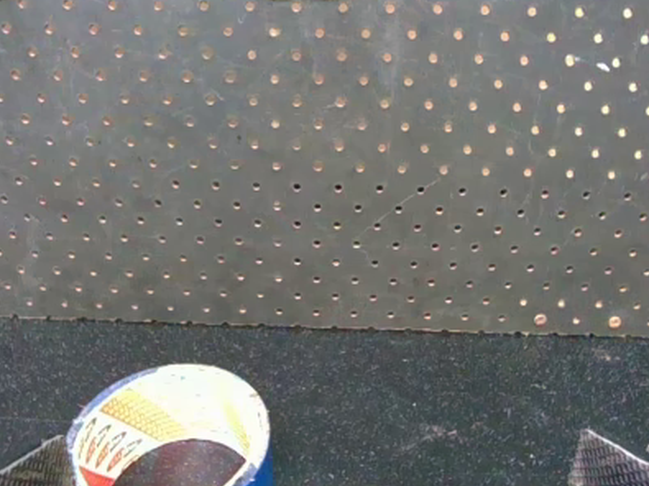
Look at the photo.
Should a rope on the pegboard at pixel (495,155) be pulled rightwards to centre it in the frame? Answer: No.
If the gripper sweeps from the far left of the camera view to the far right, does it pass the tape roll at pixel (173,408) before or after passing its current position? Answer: Before.
